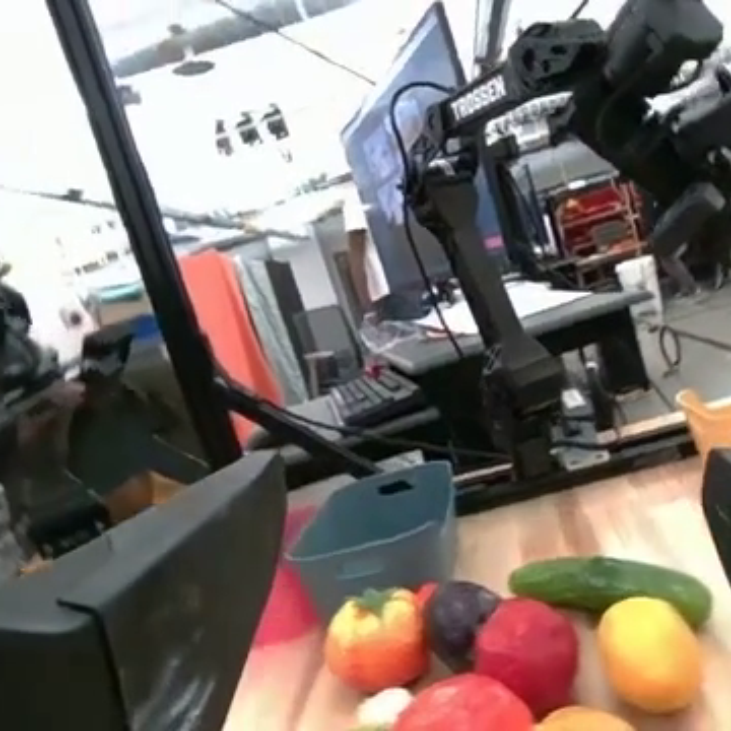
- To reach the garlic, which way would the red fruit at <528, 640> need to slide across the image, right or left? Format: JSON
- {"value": "left"}
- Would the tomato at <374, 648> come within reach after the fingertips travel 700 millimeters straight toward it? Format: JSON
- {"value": true}
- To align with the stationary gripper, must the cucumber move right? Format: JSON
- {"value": false}
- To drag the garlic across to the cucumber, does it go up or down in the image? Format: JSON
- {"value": "up"}
